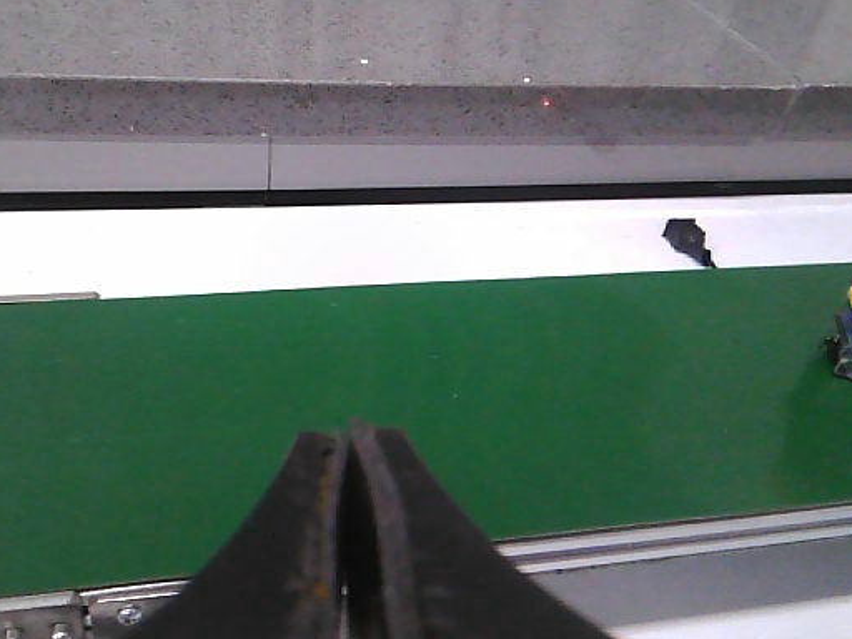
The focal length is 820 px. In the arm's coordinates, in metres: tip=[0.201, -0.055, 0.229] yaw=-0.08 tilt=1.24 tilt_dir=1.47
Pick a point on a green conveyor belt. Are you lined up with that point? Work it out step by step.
Green conveyor belt: pixel (72, 445)
Going straight down, the gripper lands: below the image
Error right in the image: about -0.089 m
Error up in the image: about 0.142 m
Image right, in the arm's axes = (cos(yaw), sin(yaw)) = (cos(-0.08), sin(-0.08)) = (0.997, -0.080)
Image up, in the arm's axes = (-sin(yaw), cos(yaw)) = (0.080, 0.997)
Move = error right * image right + error up * image up = -0.089 * (0.997, -0.080) + 0.142 * (0.080, 0.997) = (-0.077, 0.149) m
Target = tip + move = (0.201, -0.055) + (-0.077, 0.149) = (0.124, 0.094) m
Distance to move = sqrt((-0.077)^2 + 0.149^2) = 0.168 m
Lined up (within 0.02 m)? 0.168 >= 0.02, so no
